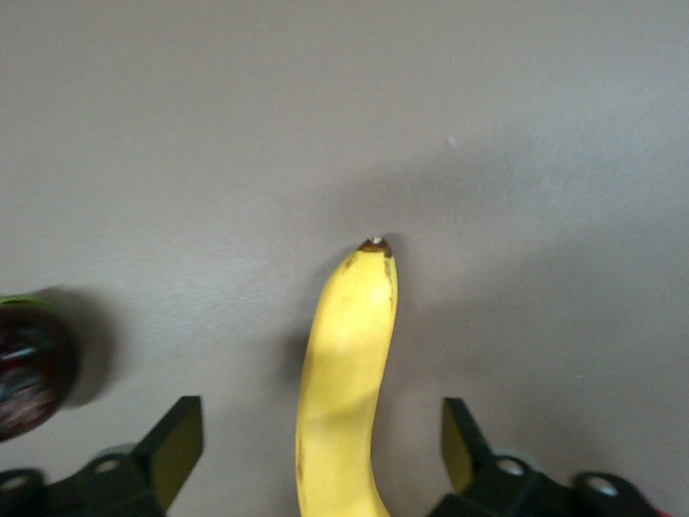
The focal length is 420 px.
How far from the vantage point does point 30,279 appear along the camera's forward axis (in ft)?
0.688

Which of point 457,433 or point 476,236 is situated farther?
point 476,236

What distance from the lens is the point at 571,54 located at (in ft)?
0.644

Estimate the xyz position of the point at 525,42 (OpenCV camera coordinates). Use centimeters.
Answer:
(8.5, -10.5, 19.7)

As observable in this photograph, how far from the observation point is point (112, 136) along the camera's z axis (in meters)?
0.205

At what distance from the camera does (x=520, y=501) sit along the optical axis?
0.093 m

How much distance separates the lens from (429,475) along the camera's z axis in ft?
0.692

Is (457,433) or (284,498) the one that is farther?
(284,498)

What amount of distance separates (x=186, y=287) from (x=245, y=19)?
0.134 metres

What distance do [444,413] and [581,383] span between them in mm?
103

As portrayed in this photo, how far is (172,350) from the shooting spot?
0.211 meters

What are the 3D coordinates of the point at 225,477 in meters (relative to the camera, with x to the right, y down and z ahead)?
(-0.063, 0.111, 0.214)

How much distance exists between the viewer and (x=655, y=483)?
207 millimetres

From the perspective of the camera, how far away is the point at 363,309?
0.173 metres

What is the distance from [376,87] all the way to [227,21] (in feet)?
0.260

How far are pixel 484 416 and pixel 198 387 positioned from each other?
0.145 metres

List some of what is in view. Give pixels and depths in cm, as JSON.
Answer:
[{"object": "banana", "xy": [347, 367], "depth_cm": 17.4}]
